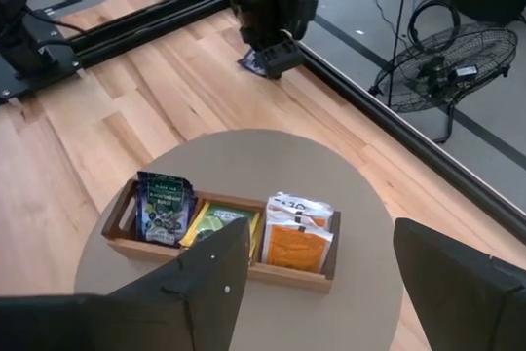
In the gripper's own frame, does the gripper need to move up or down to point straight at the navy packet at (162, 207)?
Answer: Down.
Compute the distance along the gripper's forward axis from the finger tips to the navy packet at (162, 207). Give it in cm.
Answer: 22.5 cm.
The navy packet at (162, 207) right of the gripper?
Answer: No.
